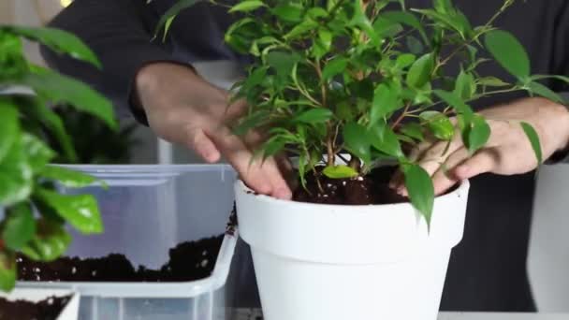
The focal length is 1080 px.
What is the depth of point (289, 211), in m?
0.959
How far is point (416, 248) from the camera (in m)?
0.973
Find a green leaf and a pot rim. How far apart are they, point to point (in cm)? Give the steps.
Green leaf: pixel (71, 94), depth ~ 70.6 cm
Pot rim: pixel (319, 205), depth ~ 95.1 cm
Offset in the image plane ~ 18.9 cm
Depth offset = 95.1 - 70.6 = 24.5 cm
Total distance = sqrt(offset in the image plane**2 + depth offset**2) = sqrt(18.9**2 + 24.5**2) = 30.9 cm
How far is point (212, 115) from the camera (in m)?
1.113
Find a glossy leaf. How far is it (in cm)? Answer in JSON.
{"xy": [57, 42], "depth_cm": 72.8}
